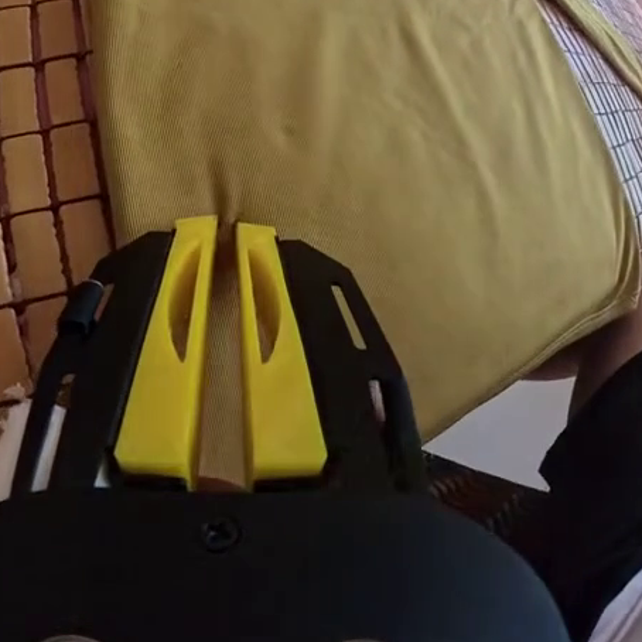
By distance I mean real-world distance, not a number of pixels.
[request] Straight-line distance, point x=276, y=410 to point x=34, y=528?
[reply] Somewhere around 4.5 centimetres.
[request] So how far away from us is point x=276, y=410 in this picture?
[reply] About 7.4 centimetres.
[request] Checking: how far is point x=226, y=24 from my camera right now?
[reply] Maybe 16.3 centimetres.
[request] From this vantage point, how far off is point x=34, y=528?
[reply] About 4.6 centimetres from the camera.
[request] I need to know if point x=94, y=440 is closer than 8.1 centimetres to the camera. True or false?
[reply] True
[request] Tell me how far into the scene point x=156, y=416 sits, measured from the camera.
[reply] Around 6.8 centimetres.
